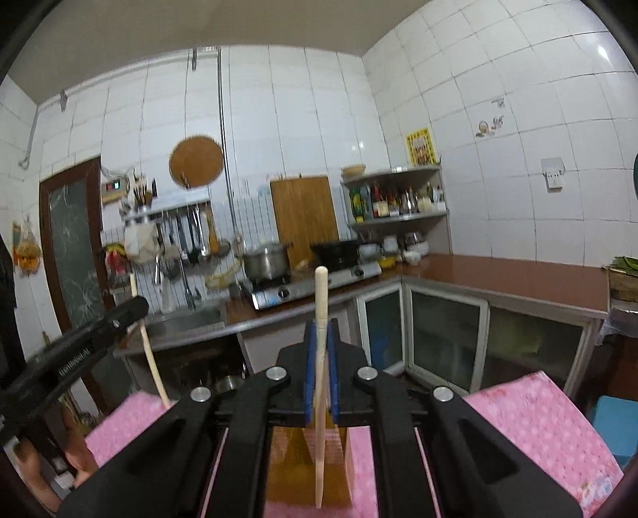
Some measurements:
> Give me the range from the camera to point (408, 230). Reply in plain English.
1.85 metres from the camera.
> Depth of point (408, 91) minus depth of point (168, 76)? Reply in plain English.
Roughly 0.36 metres farther from the camera.
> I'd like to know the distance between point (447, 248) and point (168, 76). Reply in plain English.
The distance is about 2.44 metres.
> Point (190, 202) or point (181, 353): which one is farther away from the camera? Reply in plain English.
Probably point (190, 202).
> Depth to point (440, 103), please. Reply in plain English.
I'd say 1.30 metres.
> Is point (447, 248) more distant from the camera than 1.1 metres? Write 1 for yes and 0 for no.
1
